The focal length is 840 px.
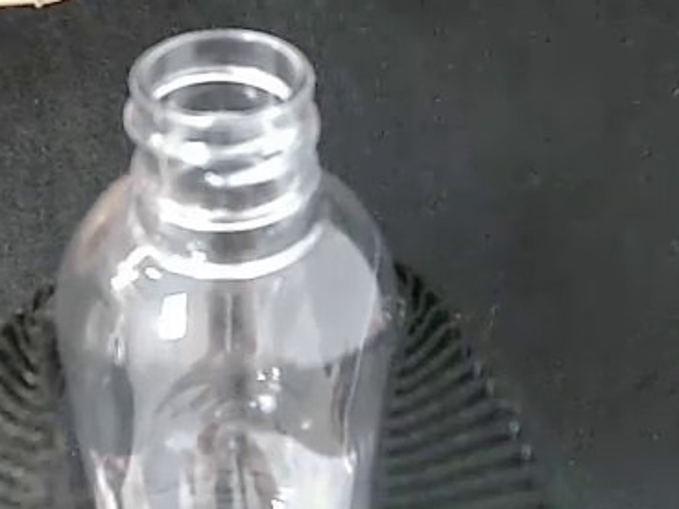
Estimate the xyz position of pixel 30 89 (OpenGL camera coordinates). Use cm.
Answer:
(-7.6, 4.0, -19.8)

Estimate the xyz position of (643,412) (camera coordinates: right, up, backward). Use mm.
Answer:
(87, -45, -257)

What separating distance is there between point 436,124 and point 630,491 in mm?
129

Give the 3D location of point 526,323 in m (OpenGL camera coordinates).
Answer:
(0.052, -0.019, -0.241)

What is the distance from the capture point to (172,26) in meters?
0.198

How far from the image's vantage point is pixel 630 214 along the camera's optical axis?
0.770 feet

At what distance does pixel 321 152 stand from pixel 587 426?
0.115 metres

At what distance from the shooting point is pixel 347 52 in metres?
0.207

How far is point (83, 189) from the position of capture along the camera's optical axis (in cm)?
20.9

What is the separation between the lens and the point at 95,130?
0.204 meters

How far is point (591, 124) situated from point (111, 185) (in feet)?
0.412

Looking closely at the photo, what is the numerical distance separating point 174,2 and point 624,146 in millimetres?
123

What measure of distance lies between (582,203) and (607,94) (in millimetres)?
30

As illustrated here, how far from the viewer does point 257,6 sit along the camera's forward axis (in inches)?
7.86

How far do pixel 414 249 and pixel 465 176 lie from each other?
0.024m

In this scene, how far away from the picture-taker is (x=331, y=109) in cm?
21.1

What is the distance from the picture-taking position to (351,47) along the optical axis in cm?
20.7

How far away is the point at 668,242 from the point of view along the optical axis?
23.9cm
